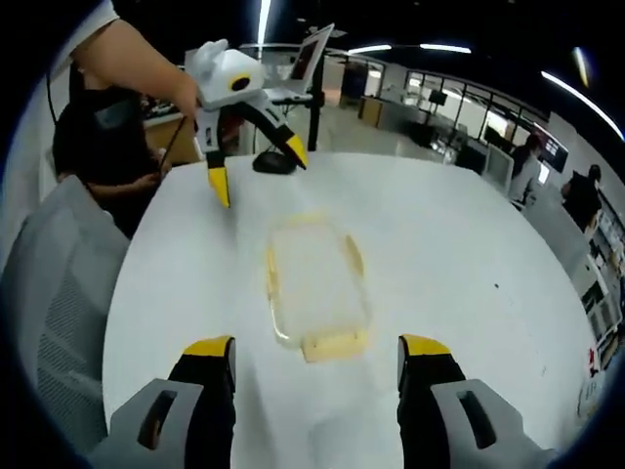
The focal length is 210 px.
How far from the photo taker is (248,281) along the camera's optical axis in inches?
8.95

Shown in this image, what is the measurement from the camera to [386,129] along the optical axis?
3.954m

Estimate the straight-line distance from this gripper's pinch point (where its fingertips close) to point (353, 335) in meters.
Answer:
0.079

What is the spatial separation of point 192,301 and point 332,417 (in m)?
0.188

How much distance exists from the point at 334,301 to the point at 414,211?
0.875 ft

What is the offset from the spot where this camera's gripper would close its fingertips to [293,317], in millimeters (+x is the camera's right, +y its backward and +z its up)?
(-34, -75, -24)

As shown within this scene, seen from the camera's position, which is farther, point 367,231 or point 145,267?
point 367,231

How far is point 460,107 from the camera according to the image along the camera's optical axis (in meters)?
3.114

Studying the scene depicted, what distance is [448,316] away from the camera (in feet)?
0.702

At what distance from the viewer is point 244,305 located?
0.674 ft

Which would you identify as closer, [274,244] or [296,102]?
[274,244]

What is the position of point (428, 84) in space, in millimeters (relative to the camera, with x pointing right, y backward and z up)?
(2749, -3404, 3810)

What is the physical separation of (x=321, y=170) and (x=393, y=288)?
0.318m

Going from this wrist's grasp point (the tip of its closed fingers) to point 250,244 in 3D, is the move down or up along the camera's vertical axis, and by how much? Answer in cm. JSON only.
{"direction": "up", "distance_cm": 4.9}

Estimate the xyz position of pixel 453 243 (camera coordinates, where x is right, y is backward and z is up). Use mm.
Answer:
(254, -321, -6)

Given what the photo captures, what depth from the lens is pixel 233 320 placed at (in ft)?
0.624

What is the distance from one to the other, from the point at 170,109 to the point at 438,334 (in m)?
2.220

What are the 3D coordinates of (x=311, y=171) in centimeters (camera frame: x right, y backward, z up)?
(-1.0, -44.6, 15.5)

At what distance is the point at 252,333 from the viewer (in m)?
0.184

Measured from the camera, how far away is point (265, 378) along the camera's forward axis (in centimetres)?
15.3

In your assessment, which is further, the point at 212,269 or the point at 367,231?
the point at 367,231

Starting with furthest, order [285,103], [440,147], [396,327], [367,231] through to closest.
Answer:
[440,147] > [285,103] > [367,231] > [396,327]

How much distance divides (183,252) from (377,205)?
1.105ft

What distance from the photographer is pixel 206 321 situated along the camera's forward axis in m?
0.183

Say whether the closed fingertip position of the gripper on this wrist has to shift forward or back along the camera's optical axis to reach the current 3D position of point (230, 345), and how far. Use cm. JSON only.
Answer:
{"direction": "back", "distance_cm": 3.4}

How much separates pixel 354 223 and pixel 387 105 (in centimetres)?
465.7

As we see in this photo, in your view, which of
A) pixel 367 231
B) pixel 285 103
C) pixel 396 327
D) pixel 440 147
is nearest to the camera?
pixel 396 327
